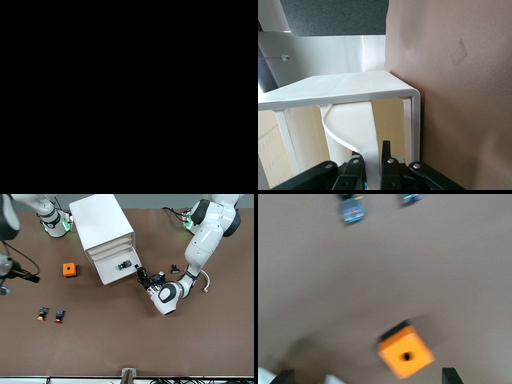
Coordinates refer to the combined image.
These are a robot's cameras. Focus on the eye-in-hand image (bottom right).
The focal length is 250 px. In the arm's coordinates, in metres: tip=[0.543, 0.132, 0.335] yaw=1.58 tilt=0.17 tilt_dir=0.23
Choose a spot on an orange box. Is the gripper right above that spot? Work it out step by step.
Orange box: pixel (406, 350)
Where the gripper would land: (370, 265)
Error right in the image ≈ 0.065 m
Error up in the image ≈ -0.158 m
Image right, in the arm's axes = (cos(yaw), sin(yaw)) = (cos(1.58), sin(1.58)) = (-0.009, 1.000)
Image up, in the arm's axes = (-sin(yaw), cos(yaw)) = (-1.000, -0.009)
Move = error right × image right + error up × image up = 0.065 × (-0.009, 1.000) + (-0.158) × (-1.000, -0.009) = (0.157, 0.066) m
Goal = tip + move = (0.543, 0.132) + (0.157, 0.066) = (0.700, 0.198) m
Distance to move = √(0.157² + 0.066²) = 0.170 m
Lined up (within 0.02 m)? 0.170 ≥ 0.02, so no
